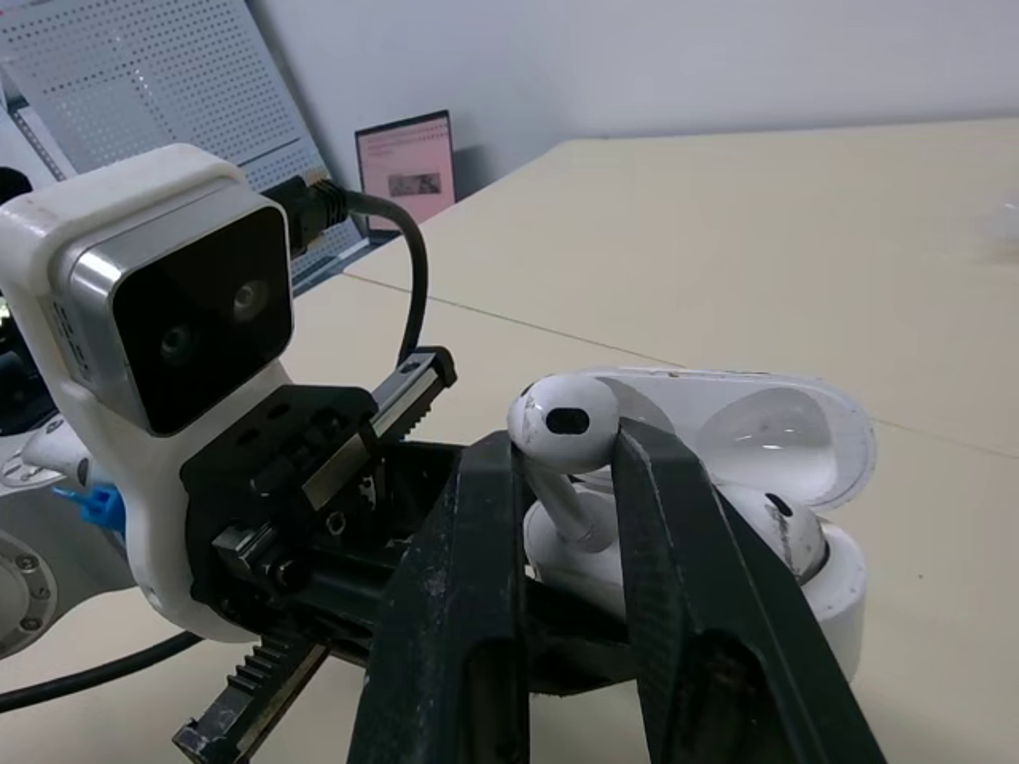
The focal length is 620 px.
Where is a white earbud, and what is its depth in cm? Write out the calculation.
Location: (564, 420)
Endpoints: (563, 376), (563, 538)
Apparent size = 538 - 376 = 162 px
Actual size ≈ 2.7 cm
Distance from the camera = focal length · actual size / apparent size = 620 · 2.7 / 162 = 10.3 cm
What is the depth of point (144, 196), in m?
0.112
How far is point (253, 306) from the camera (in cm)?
13.4
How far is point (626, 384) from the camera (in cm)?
10.3
